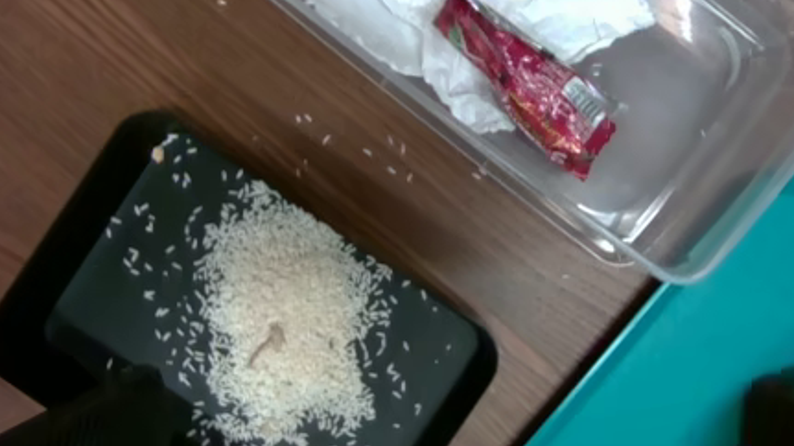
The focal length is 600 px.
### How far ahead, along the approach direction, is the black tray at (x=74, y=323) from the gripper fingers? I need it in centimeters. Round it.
24

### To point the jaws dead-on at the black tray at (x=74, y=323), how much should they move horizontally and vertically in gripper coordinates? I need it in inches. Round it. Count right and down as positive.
[-10, 7]

